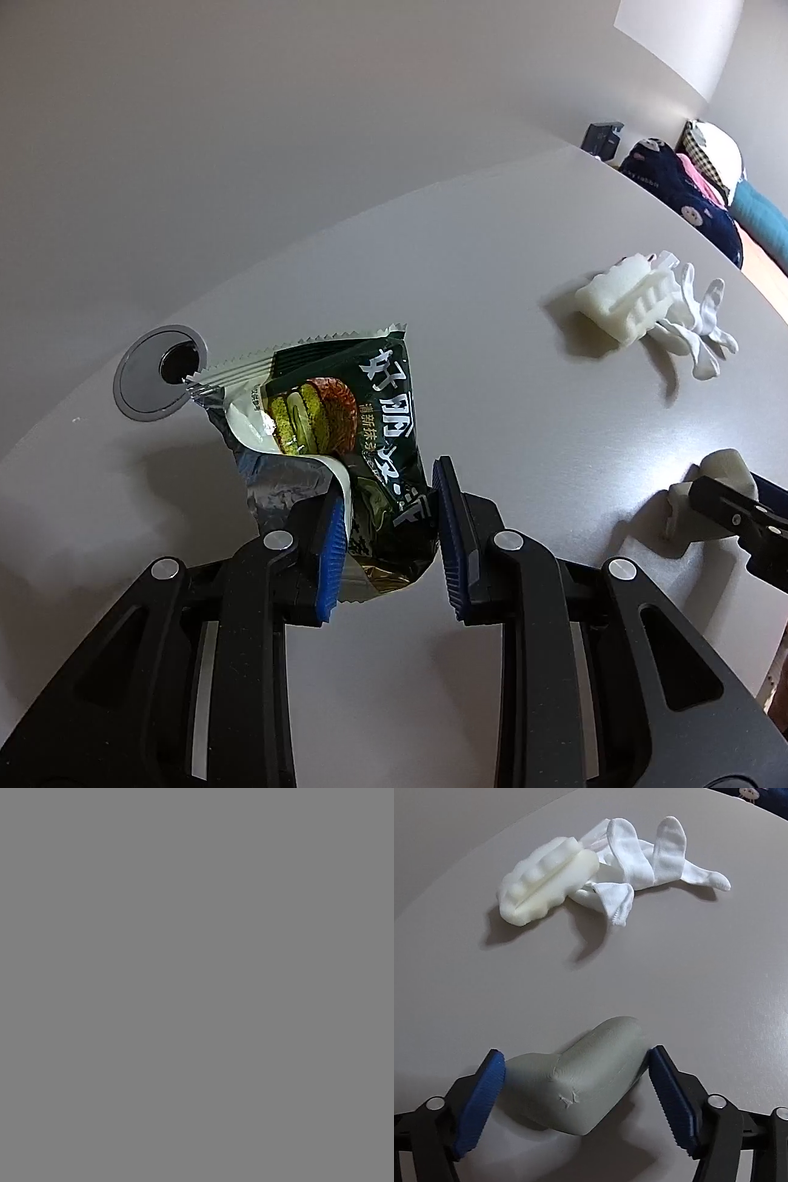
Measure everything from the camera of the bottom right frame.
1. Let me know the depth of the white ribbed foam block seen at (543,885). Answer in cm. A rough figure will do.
about 16 cm
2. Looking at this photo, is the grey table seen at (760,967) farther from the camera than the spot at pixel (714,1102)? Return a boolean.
true
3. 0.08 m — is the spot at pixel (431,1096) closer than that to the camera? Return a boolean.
false
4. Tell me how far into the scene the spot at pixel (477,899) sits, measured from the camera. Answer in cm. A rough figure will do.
about 23 cm
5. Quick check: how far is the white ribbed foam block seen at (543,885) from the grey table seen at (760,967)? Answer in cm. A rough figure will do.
about 16 cm
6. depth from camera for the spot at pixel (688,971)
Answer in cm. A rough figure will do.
about 15 cm
